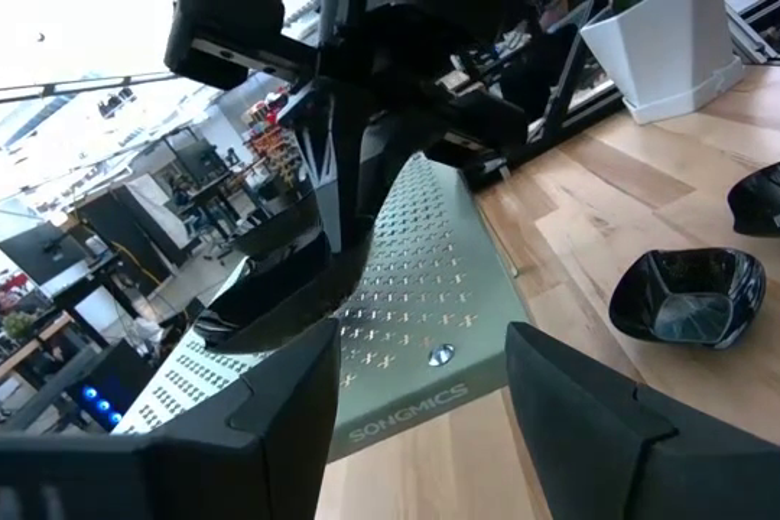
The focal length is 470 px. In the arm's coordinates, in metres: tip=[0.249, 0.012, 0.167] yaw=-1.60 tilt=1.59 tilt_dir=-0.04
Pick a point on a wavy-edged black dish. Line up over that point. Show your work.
Wavy-edged black dish: at (689, 293)
Spot straight below the gripper: below the picture
Offset right in the picture ≈ 0.124 m
Offset up in the picture ≈ 0.181 m
Picture right, in the arm's axes = (cos(yaw), sin(yaw)) = (cos(-1.60), sin(-1.60)) = (-0.029, -1.000)
Picture up, in the arm's axes = (-sin(yaw), cos(yaw)) = (1.000, -0.029)
Move = offset right × picture right + offset up × picture up = 0.124 × (-0.029, -1.000) + 0.181 × (1.000, -0.029) = (0.177, -0.129) m
Goal = tip + move = (0.249, 0.012) + (0.177, -0.129) = (0.426, -0.117) m
Distance to move = √(0.177² + (-0.129)²) = 0.219 m
Already lined up (within 0.02 m)? 0.219 ≥ 0.02, so no
